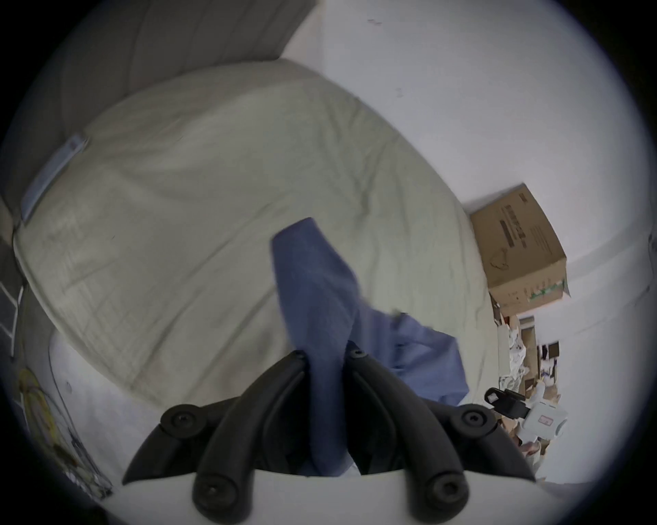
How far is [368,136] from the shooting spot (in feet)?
1.799

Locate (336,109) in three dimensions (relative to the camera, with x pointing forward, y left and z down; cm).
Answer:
(51.5, -2.6, -51.0)

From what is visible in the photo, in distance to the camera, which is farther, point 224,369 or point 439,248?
point 439,248

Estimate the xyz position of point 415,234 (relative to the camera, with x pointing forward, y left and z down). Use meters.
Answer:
(0.449, -0.215, -0.072)

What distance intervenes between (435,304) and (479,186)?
1058 mm

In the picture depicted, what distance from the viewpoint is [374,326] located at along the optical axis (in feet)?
0.889

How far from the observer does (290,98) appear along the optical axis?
39.4 centimetres

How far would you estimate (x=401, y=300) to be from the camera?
32.8 cm

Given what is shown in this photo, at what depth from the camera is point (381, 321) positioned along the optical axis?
0.279 metres

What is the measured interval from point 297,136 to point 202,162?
21.0cm

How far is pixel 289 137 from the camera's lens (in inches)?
12.76

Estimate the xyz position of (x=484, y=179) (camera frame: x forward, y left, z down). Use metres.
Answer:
(0.874, -0.956, -0.518)

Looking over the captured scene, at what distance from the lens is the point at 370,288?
0.965ft

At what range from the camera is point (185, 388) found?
12.0 centimetres

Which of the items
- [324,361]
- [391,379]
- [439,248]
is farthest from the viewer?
[439,248]

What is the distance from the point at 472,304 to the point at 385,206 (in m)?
0.492

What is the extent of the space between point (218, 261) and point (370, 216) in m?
0.279

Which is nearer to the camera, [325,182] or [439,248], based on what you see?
[325,182]

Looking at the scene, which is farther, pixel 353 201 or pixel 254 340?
pixel 353 201

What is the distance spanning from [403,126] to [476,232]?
2.598ft

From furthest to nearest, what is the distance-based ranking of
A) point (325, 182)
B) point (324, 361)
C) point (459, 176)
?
point (459, 176) → point (325, 182) → point (324, 361)

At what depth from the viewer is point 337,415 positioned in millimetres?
77

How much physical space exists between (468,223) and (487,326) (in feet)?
2.175
